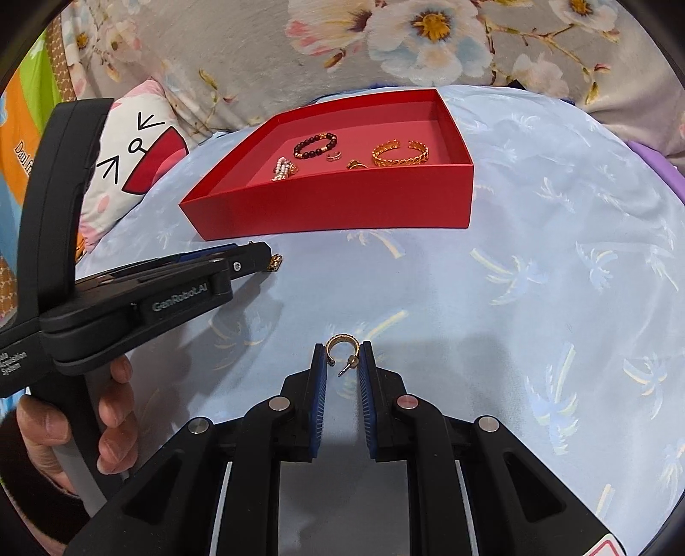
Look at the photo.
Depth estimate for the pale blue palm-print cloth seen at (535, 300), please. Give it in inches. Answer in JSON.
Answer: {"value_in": 4.8}
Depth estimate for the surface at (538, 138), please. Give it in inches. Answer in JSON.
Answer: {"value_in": 9.1}
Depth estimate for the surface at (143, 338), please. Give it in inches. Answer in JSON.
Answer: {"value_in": 2.7}
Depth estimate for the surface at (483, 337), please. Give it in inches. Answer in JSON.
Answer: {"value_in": 4.6}
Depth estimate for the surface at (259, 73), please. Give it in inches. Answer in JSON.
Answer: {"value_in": 15.7}
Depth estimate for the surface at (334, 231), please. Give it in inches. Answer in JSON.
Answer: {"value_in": 7.7}
